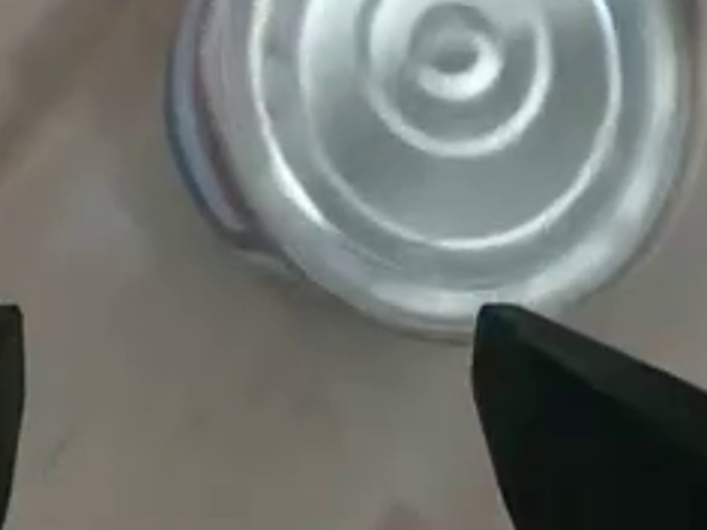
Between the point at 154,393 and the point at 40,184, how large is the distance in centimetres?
4.4

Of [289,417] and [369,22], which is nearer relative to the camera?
[369,22]

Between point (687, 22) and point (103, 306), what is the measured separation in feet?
0.36

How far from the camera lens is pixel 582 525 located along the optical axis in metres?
0.09

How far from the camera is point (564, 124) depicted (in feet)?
0.53

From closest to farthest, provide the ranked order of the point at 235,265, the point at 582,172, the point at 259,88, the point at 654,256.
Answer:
the point at 259,88, the point at 582,172, the point at 235,265, the point at 654,256

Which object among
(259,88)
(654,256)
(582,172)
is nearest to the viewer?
(259,88)

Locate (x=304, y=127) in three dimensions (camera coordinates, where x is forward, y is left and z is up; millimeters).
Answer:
(145, 8, 21)

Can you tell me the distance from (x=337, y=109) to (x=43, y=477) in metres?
0.09

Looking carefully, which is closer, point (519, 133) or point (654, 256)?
point (519, 133)

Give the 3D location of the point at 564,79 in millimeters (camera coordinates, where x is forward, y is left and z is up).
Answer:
(162, -33, 30)

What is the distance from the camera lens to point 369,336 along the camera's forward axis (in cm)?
19.6

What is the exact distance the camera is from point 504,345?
0.10 metres

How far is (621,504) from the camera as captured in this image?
0.09 meters

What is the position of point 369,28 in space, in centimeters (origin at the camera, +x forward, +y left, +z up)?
(14.9, -0.2, 3.6)

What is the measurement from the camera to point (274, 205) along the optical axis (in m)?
0.14

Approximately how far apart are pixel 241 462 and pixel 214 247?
0.04 metres

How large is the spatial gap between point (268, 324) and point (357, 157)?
0.05 meters

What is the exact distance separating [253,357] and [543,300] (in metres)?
0.06

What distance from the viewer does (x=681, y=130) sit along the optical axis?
0.17 meters

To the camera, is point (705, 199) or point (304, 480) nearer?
point (304, 480)

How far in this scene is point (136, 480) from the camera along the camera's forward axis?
0.18m

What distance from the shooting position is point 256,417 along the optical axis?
0.613 ft
